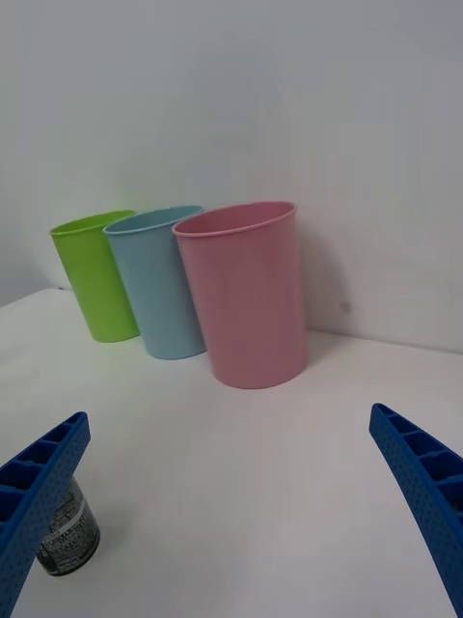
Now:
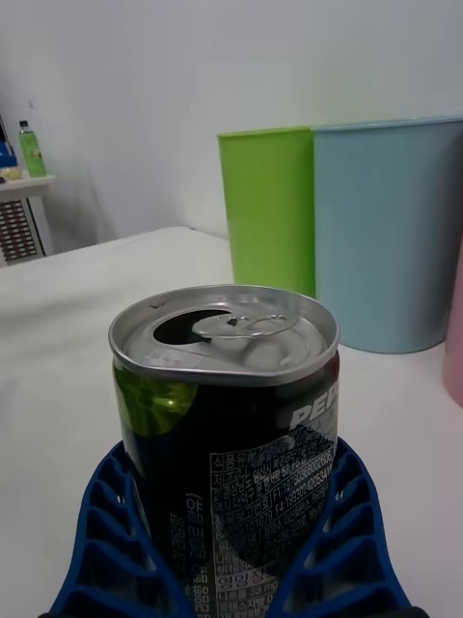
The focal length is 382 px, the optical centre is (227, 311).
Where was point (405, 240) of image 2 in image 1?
[169, 292]
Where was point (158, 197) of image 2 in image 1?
[25, 265]
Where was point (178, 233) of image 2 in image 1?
[48, 295]
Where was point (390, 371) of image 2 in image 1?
[183, 370]
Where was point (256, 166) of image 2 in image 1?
[79, 253]
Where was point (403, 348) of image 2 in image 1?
[193, 354]
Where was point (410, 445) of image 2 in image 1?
[182, 409]
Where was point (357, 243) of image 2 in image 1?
[145, 297]
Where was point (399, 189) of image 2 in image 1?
[155, 265]
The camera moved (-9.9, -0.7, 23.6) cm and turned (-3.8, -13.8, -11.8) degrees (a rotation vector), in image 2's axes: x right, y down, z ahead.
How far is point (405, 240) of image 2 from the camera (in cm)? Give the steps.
Same point in image 1: (169, 292)
Lens distortion: small
Without the rotation = (169, 292) rotated by (3.8, 13.8, 11.8) degrees = (269, 265)
Shift in x = 269 - 405 = -136 px
Pixels from centre = 269 - 227 = 42 px
Depth = (focal length * move right - pixels from centre * move ahead) / shift = (382 * (-9.9) - 42 * 23.6) / (-136) = (-3781.8 - 991.2) / (-136) = -4773 / (-136) = 35.1 cm
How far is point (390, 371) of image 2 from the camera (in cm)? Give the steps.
Same point in image 1: (183, 370)
Lens distortion: small
Without the rotation = (183, 370) rotated by (3.8, 13.8, 11.8) degrees = (266, 344)
Shift in x = 266 - 390 = -124 px
Pixels from centre = 266 - 227 = 39 px
Depth = (focal length * move right - pixels from centre * move ahead) / shift = (382 * (-9.9) - 39 * 23.6) / (-124) = (-3781.8 - 920.4) / (-124) = -4702.2 / (-124) = 37.9 cm
